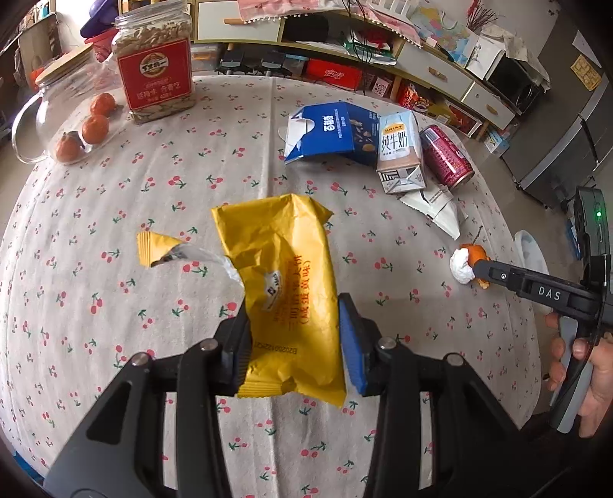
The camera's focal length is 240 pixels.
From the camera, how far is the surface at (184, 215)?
Roughly 7 inches.
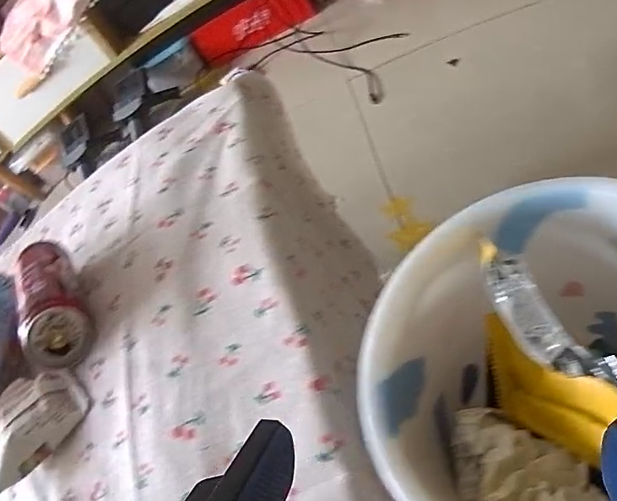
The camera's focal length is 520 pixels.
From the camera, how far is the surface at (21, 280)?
Roughly 13 inches.
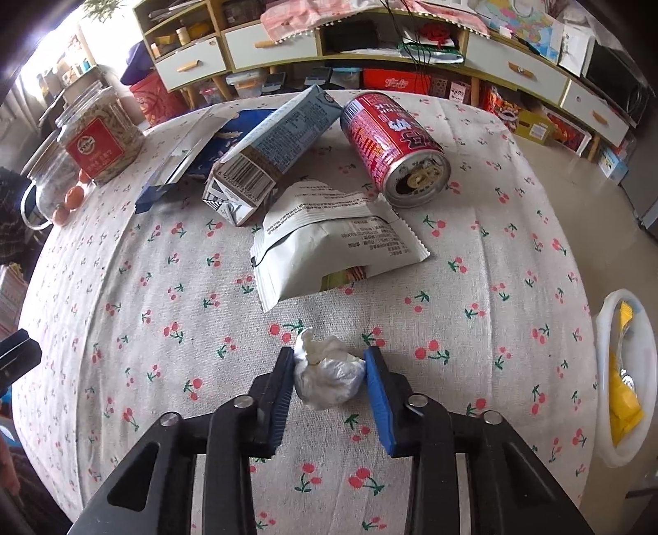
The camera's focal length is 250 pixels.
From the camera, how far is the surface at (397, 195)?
Roughly 6 inches.
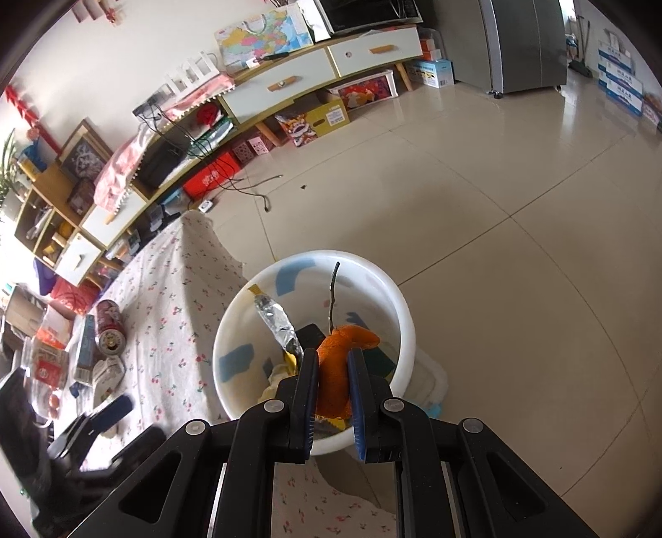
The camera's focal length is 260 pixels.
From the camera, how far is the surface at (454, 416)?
Roughly 14 inches.
